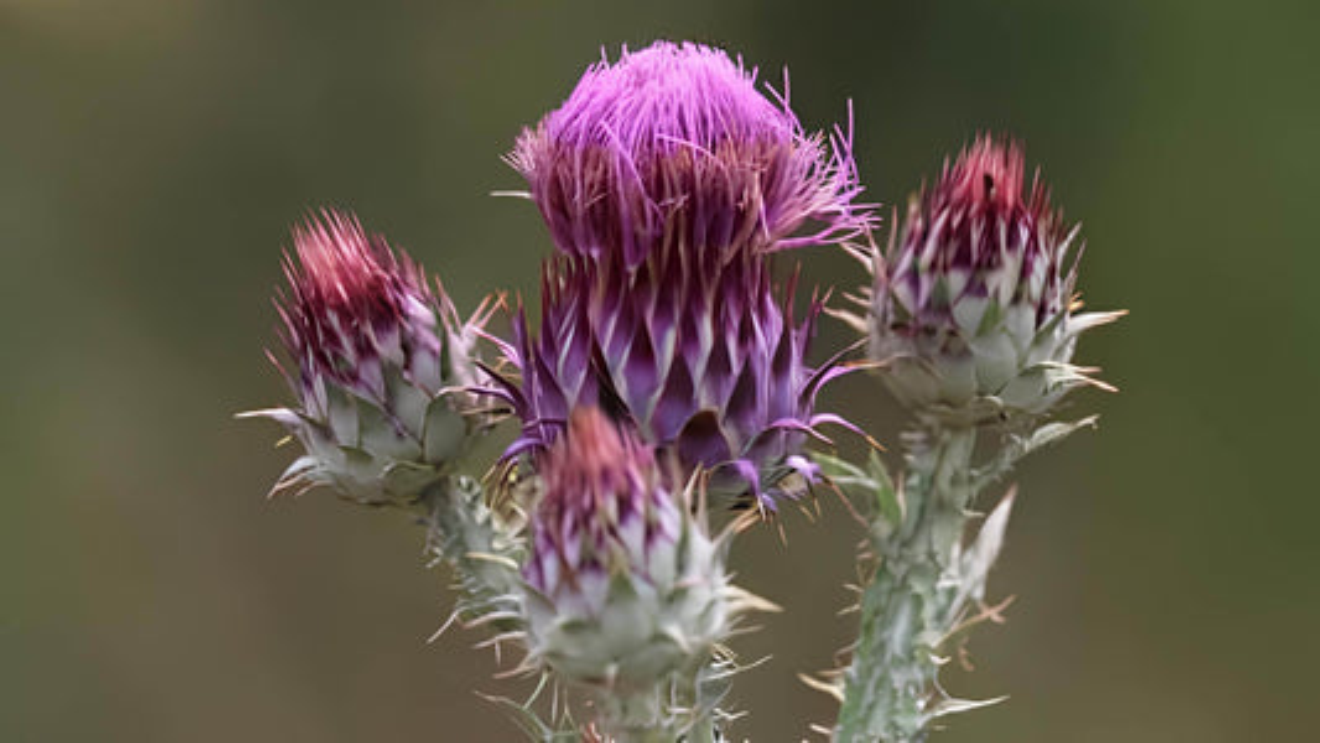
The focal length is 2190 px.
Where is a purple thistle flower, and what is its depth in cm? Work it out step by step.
Position in the image: (684, 162)
Endpoints: (518, 144), (855, 179)
Span in pixels = √((855 - 518)² + (179 - 144)²) = 339 px
True span ≈ 3.7 cm
Distance = focal length × true span / span in pixels = 2190 × 3.7 / 339 = 23.9 cm
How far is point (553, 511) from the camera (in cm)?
21.8
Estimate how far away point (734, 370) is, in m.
0.239
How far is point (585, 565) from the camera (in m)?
0.217
